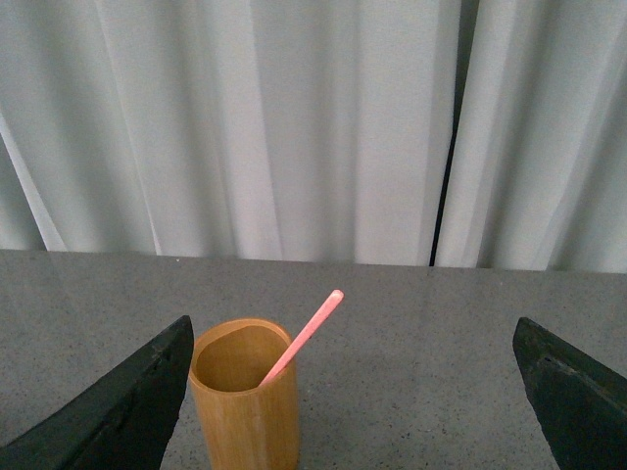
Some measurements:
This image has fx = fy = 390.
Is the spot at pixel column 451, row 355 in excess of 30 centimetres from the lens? Yes
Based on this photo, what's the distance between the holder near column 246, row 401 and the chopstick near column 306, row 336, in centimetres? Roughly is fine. Straight line: 6 centimetres.
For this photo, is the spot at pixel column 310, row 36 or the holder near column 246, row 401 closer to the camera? The holder near column 246, row 401, I think.
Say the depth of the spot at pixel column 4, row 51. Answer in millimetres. Roughly 512 millimetres from the viewpoint.
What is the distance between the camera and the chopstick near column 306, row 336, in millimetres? 256 millimetres, roughly.
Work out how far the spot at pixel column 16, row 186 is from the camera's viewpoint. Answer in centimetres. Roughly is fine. About 64 centimetres from the camera.
